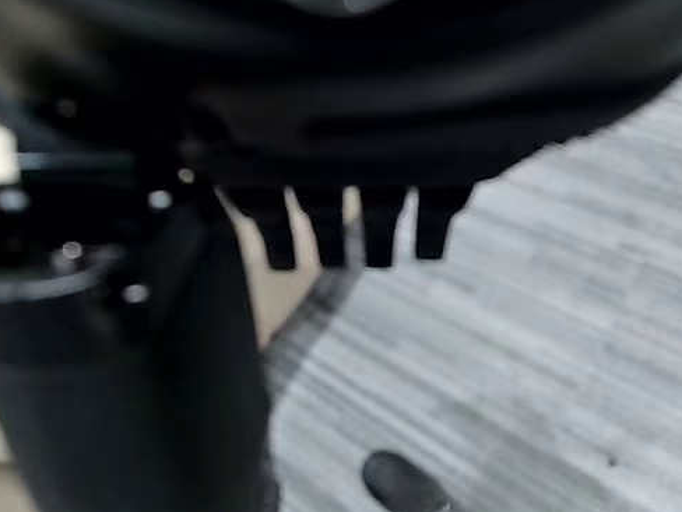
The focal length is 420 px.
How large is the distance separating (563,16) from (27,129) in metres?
0.07

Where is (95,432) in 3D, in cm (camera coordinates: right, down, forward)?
(-3.7, 2.7, 6.6)

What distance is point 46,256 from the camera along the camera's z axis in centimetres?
6.4

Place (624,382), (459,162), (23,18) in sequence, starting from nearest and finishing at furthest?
(23,18)
(459,162)
(624,382)

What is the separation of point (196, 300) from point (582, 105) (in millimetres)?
64

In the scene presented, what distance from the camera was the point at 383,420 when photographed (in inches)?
24.39

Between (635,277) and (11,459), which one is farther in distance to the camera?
(635,277)

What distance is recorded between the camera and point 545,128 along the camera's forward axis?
59 millimetres

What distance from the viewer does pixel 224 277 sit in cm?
7.7

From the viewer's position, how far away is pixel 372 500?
22.88 inches

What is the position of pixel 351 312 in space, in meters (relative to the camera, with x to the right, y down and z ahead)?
(0.018, 0.095, 0.702)

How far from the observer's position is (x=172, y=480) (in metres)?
0.07

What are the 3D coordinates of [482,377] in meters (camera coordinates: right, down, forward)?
(0.208, 0.177, 0.597)

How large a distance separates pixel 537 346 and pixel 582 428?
12.0cm

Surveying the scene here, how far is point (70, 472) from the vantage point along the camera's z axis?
0.07 metres

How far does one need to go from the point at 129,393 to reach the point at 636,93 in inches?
3.30

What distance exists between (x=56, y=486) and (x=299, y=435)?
2.071 ft

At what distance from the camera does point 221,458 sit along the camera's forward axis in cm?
8.0

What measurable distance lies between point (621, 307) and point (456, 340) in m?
0.24

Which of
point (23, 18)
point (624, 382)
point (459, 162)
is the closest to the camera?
point (23, 18)

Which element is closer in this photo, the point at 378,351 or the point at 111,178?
the point at 111,178

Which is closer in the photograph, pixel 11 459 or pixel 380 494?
pixel 11 459

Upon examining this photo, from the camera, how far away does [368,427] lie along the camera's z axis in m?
0.62
